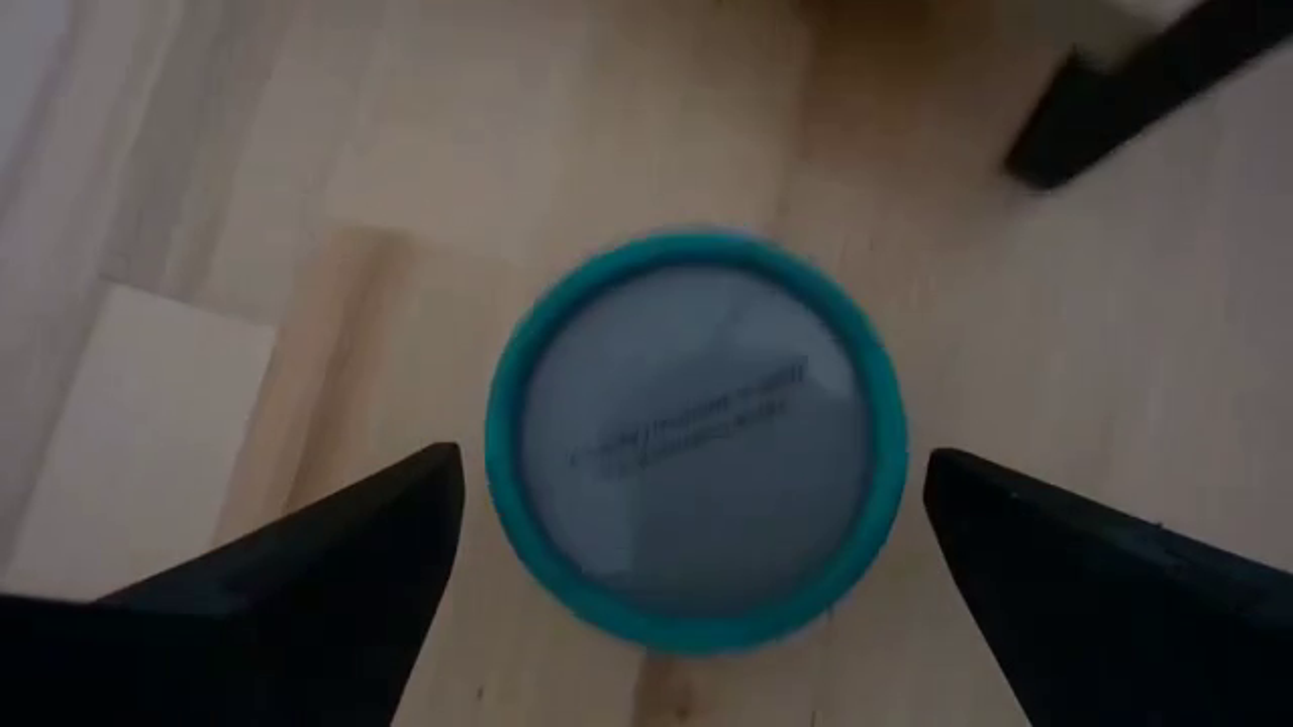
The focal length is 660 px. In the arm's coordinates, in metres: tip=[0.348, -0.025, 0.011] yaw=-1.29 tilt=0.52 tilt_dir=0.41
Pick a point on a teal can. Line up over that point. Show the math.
Teal can: at (693, 439)
Spot straight below the gripper: (711, 483)
Offset right in the image ≈ -0.002 m
Offset up in the image ≈ 0.006 m
Image right, in the arm's axes = (cos(yaw), sin(yaw)) = (cos(-1.29), sin(-1.29)) = (0.277, -0.961)
Image up, in the arm's axes = (-sin(yaw), cos(yaw)) = (0.961, 0.277)
Move = offset right × image right + offset up × image up = -0.002 × (0.277, -0.961) + 0.006 × (0.961, 0.277) = (0.005, 0.004) m
Target = tip + move = (0.348, -0.025) + (0.005, 0.004) = (0.353, -0.021) m
Distance to move = √(0.005² + 0.004²) = 0.006 m
Lined up to begin with (within 0.02 m)? 0.006 < 0.02, so yes
